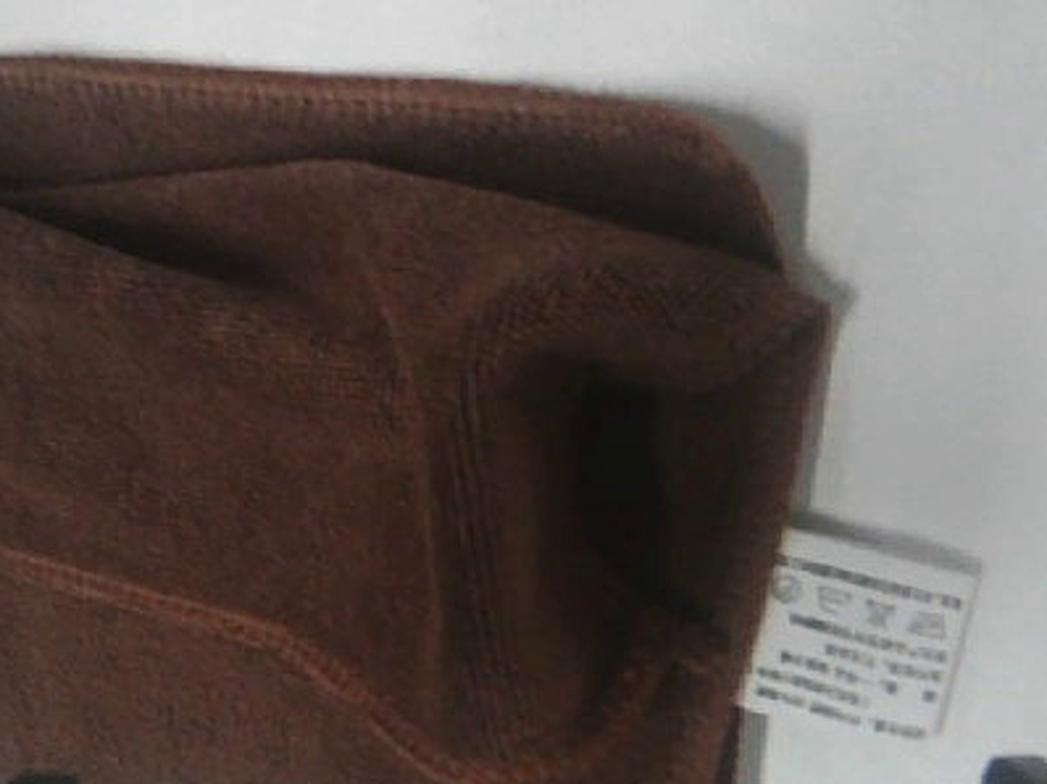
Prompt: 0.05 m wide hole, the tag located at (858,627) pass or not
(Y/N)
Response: Y

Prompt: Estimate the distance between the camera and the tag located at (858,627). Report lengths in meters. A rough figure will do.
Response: 0.18

